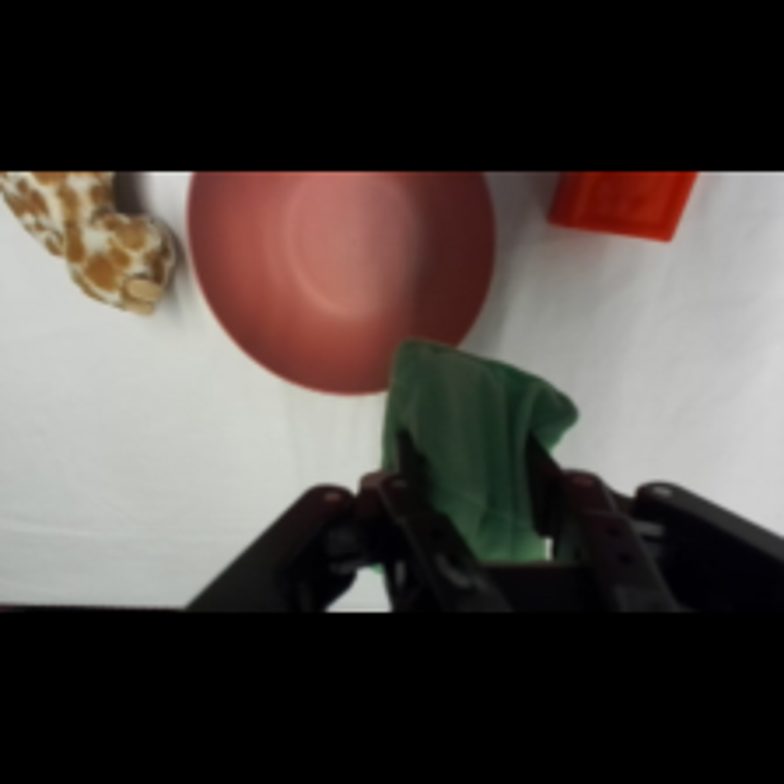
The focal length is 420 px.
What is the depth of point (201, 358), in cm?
34.5
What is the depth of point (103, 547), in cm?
44.7
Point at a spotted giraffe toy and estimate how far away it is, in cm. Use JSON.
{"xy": [127, 264], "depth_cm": 26.1}
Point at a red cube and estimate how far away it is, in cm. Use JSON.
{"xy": [649, 204], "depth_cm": 22.0}
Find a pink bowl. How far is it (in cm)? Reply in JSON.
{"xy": [320, 274], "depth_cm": 30.0}
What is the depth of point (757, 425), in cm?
30.8
